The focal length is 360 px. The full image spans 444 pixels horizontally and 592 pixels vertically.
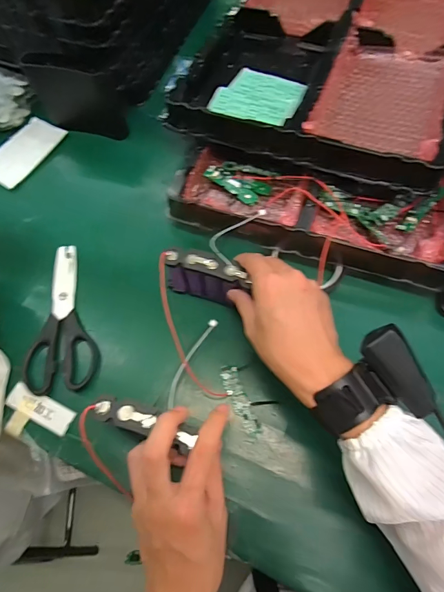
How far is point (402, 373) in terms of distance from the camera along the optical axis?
0.915 ft

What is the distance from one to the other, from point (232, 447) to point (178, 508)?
4.33 inches

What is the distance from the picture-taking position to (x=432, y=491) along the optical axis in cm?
24.1

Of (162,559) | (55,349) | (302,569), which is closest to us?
(162,559)

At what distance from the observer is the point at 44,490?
0.374m

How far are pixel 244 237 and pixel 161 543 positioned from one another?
33.6 cm

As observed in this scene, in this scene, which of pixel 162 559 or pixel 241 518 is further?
pixel 241 518

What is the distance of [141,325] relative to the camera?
46.3cm

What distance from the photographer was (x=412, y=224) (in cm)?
44.8

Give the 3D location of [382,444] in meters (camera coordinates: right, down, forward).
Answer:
(0.116, 0.107, 0.262)

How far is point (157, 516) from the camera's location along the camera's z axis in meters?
0.282

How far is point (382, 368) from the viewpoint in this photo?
0.934ft

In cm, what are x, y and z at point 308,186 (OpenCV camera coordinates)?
(10.9, -13.9, 45.8)

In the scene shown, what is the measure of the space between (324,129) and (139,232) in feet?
0.922

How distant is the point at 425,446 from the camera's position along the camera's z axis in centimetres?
25.7

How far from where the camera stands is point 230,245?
0.471m

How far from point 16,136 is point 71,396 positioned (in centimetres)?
44.8

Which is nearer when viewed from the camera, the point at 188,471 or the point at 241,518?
the point at 188,471

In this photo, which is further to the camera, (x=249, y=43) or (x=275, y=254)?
(x=249, y=43)

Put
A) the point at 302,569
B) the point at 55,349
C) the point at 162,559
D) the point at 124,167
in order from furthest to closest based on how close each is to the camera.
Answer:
the point at 124,167 → the point at 55,349 → the point at 302,569 → the point at 162,559

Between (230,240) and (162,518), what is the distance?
31.5cm

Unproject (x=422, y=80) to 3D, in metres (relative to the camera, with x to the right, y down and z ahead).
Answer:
(0.283, -0.305, 0.514)

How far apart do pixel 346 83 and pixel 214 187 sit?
0.798ft
